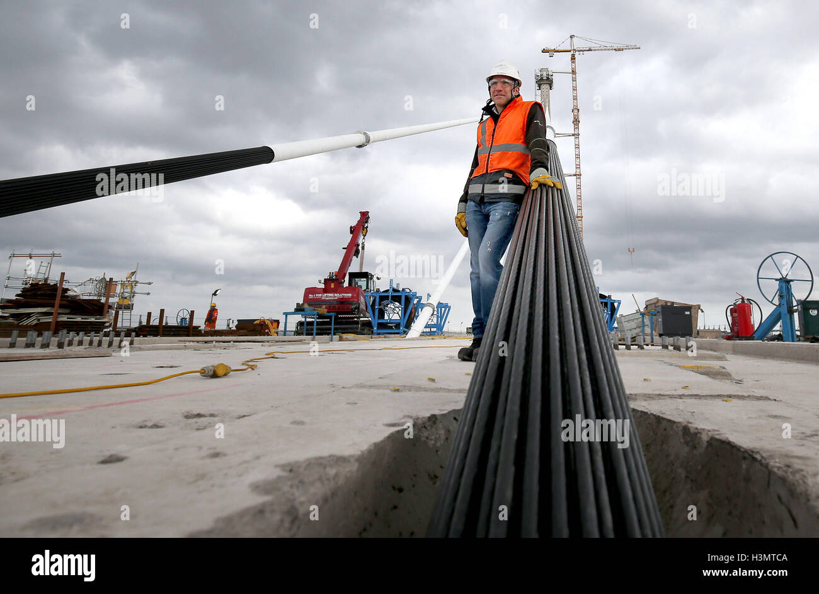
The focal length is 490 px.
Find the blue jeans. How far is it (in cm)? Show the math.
Location: (487, 252)
Endpoints: (477, 337), (494, 203)
Size in the image = sqrt((494 - 477)**2 + (337 - 203)**2) = 135 px
Physical size ~ 85.8 cm
Depth = focal length * physical size / size in the image = 490 * 85.8 / 135 = 311.4 cm
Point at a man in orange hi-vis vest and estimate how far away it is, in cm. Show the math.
Location: (499, 185)
Endpoints: (467, 360), (516, 70)
Size in the image = sqrt((516 - 467)**2 + (360 - 70)**2) = 294 px
Physical size ~ 185.6 cm
Depth = focal length * physical size / size in the image = 490 * 185.6 / 294 = 309.3 cm
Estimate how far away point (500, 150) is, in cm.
310.3
